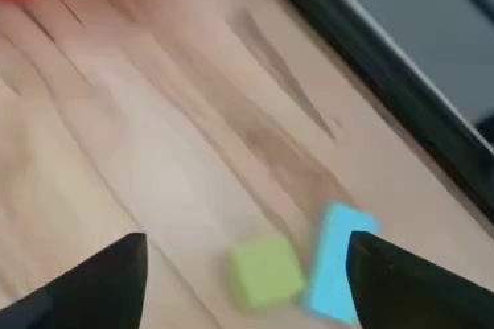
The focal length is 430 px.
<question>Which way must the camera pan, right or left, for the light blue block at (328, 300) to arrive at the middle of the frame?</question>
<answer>right</answer>
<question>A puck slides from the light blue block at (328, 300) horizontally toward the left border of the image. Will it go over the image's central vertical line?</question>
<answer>yes</answer>
